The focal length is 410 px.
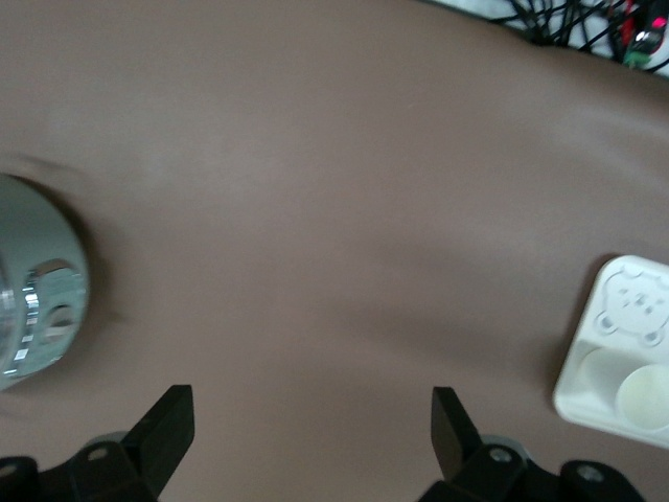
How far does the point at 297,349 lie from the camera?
507 mm

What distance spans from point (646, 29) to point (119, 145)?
0.619 metres

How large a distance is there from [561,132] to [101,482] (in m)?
0.548

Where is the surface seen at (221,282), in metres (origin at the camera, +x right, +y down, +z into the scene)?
(-0.143, 0.033, 0.495)

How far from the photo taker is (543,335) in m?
0.513

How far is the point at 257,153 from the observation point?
18.85 inches

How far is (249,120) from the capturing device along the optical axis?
0.474 metres

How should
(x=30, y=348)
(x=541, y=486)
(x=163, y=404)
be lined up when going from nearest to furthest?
(x=541, y=486)
(x=163, y=404)
(x=30, y=348)

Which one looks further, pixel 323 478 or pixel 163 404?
pixel 323 478

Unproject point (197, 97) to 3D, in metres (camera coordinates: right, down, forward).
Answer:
(-0.164, -0.184, 0.470)

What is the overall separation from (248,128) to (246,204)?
0.089 metres

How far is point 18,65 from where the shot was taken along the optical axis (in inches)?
18.12

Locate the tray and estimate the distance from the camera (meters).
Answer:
(618, 345), 0.514 meters

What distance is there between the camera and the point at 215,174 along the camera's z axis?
48.0cm

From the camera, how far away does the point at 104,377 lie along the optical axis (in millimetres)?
505

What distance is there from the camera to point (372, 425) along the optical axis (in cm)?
52.1

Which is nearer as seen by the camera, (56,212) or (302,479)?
(56,212)

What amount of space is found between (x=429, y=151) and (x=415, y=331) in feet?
0.726

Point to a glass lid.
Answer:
[32, 283]
